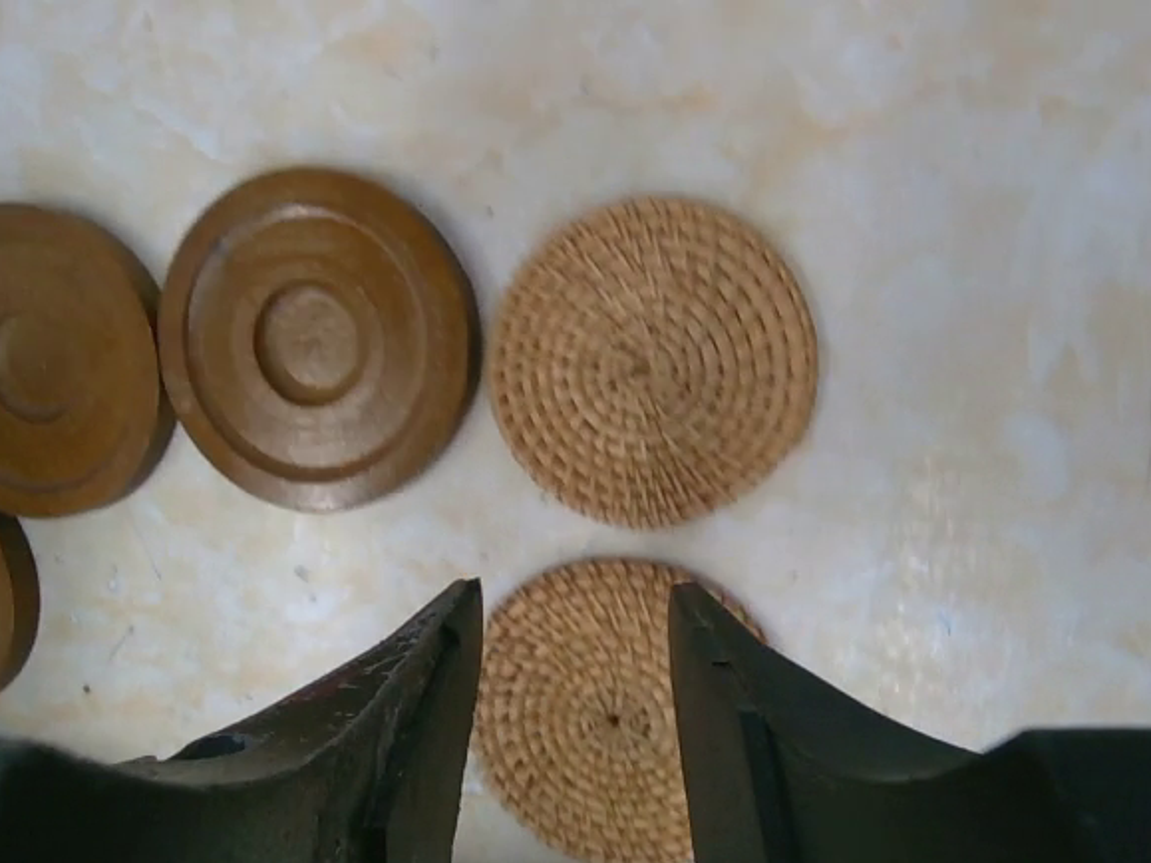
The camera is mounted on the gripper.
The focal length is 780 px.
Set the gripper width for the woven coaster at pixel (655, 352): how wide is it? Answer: Close to 0.098 m.
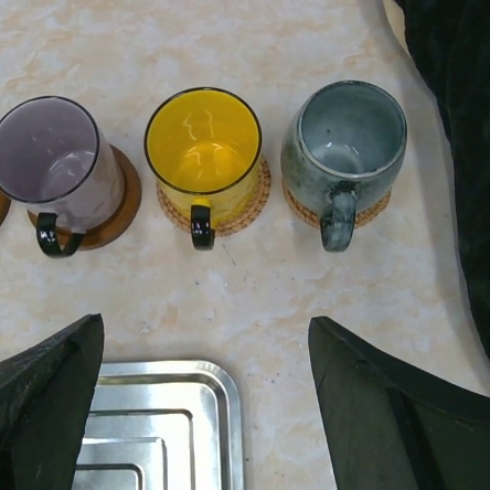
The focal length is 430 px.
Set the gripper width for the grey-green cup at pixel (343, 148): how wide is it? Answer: Close to 0.090 m.
